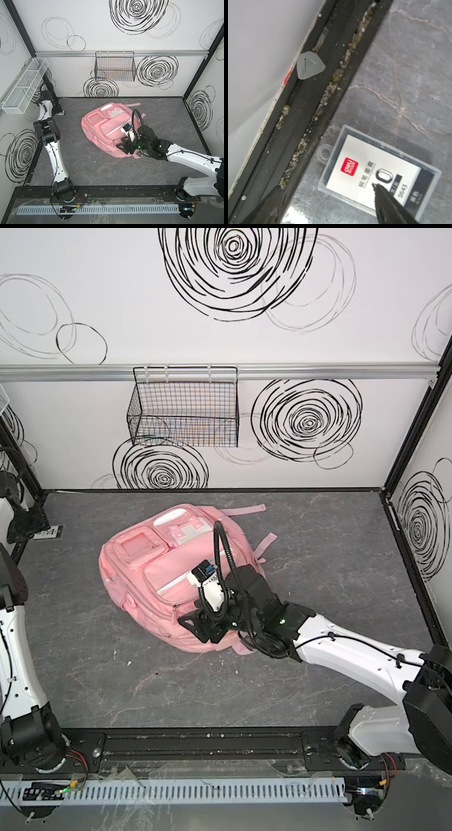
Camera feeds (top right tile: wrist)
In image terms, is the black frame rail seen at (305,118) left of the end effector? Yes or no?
yes
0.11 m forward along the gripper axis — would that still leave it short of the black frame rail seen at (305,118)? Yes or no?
no
